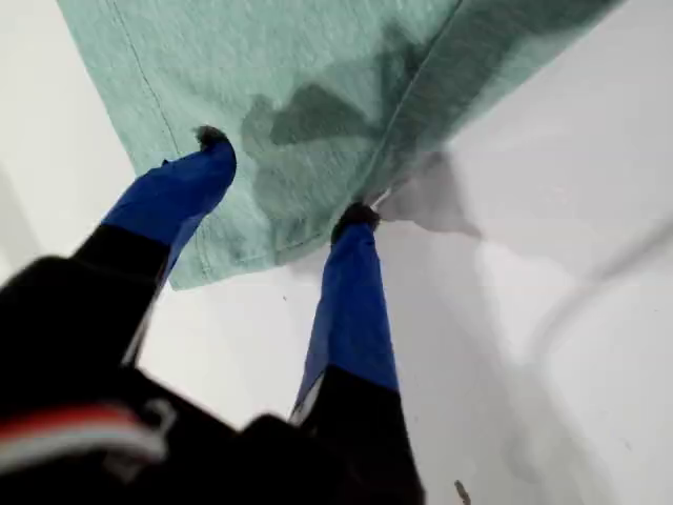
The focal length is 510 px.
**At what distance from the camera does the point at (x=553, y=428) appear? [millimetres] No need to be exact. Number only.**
159

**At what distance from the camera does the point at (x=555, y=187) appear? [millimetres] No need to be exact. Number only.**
132

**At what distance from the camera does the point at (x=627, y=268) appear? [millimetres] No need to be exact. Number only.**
131

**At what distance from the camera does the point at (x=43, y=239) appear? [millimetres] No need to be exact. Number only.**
246

